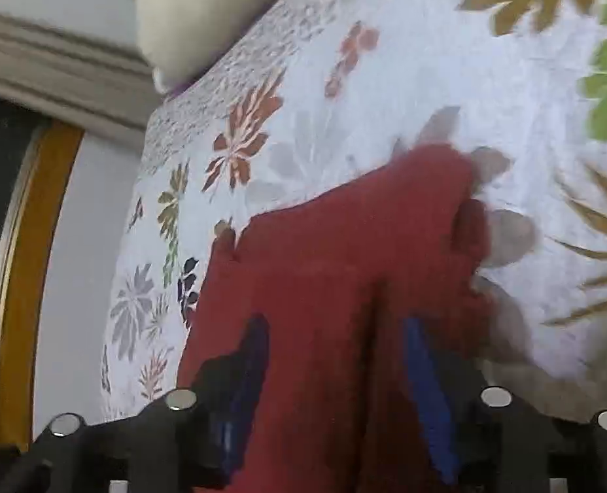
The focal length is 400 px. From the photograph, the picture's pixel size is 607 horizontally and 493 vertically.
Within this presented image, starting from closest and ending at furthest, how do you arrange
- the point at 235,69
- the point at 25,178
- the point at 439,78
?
the point at 439,78 < the point at 235,69 < the point at 25,178

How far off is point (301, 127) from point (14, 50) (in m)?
1.337

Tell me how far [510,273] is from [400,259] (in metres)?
0.058

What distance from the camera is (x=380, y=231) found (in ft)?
0.727

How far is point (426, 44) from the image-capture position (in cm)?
25.0

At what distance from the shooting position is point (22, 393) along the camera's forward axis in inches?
42.48

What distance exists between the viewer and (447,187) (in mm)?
193

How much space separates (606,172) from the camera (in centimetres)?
12.8

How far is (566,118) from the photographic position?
0.151 meters

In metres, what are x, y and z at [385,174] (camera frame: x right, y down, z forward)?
(0.050, -0.043, 0.238)

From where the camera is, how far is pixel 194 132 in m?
0.669

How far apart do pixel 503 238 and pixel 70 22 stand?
160.4cm

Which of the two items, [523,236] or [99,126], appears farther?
[99,126]

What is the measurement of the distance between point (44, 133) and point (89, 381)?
0.904 m

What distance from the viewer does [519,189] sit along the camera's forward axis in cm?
17.0

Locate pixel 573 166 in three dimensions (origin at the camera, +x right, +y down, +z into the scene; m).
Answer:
(0.118, -0.034, 0.145)

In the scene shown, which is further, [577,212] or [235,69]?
[235,69]
